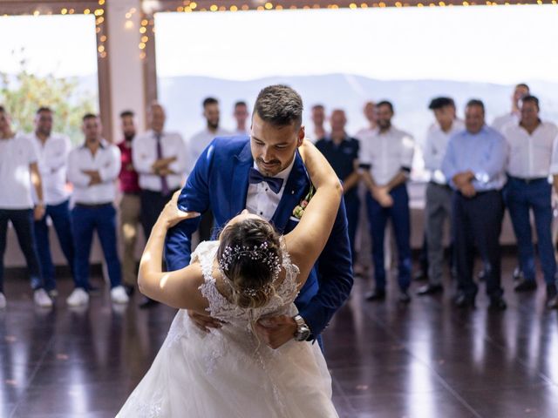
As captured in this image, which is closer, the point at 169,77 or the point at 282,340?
the point at 282,340

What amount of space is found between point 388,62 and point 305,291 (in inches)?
296

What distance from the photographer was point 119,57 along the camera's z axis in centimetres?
861

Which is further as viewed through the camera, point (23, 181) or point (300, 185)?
point (23, 181)

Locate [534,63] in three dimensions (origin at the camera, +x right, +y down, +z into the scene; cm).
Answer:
(272, -155, 973)

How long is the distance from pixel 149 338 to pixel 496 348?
2155 millimetres

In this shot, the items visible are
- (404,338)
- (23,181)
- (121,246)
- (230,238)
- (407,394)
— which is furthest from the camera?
(121,246)

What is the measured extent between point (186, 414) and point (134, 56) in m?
6.78

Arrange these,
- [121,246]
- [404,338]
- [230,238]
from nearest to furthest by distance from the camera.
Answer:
[230,238] < [404,338] < [121,246]

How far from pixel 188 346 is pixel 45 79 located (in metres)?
7.13

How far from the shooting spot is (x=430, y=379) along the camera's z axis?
4758 mm

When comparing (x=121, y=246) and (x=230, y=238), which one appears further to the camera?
(x=121, y=246)

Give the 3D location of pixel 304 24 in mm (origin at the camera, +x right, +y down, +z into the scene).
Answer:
(259, -1857, 9227)

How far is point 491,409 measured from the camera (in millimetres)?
4227

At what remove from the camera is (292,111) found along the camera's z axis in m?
2.17

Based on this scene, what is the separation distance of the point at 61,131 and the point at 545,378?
5.71 metres

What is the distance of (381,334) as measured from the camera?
5.83 meters

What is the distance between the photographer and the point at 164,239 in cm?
246

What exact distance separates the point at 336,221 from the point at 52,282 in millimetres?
5455

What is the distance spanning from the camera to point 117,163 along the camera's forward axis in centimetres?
721

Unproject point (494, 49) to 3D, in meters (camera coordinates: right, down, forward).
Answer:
(2.25, -1.67, 9.56)

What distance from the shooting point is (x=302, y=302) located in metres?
2.44

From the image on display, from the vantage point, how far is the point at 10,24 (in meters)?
8.81
